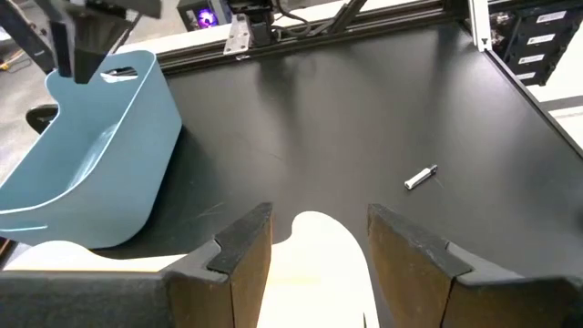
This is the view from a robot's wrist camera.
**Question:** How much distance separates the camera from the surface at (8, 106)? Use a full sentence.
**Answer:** The estimated depth of the surface at (8, 106) from the camera is 105.7 in.

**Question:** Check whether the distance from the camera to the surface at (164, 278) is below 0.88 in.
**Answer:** nope

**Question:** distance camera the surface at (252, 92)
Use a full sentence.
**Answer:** From where the picture was taken, the surface at (252, 92) is about 20.4 in away.

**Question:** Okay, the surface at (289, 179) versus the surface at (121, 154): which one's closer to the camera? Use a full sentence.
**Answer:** Looking at the surface at (289, 179) and the surface at (121, 154), the camera sits closer to the surface at (121, 154).

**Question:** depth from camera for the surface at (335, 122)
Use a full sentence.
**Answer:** The surface at (335, 122) has a depth from the camera of 17.0 in.

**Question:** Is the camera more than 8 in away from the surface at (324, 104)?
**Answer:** yep

